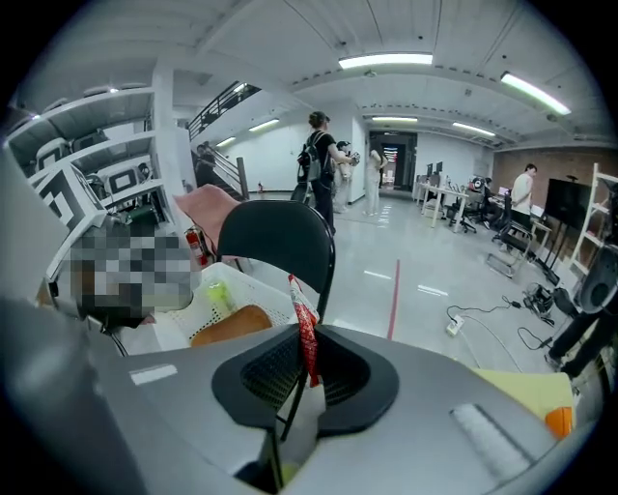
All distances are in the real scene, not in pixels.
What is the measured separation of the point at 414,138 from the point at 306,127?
3826 mm

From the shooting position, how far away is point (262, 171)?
4.654 m

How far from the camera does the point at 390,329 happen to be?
802 mm

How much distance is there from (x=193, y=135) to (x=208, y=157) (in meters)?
3.922

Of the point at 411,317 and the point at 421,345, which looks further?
the point at 411,317

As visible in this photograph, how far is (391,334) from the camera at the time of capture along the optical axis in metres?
0.766

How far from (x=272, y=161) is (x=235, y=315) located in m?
5.148

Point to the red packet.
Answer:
[306,330]

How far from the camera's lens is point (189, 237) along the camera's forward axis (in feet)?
4.432

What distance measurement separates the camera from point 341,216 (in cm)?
292.3

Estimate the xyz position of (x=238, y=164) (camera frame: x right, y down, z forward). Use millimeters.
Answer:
(-1983, -2421, 3460)

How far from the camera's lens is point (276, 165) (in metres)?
4.330

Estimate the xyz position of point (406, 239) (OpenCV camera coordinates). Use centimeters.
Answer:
(141.0, -18.8, 190.5)

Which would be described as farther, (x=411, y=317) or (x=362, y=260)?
(x=362, y=260)

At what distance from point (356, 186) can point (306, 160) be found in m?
2.939

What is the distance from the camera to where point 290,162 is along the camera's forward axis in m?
4.087

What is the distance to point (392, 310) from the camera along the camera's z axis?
36.43 inches

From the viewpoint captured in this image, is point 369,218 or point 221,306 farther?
point 369,218
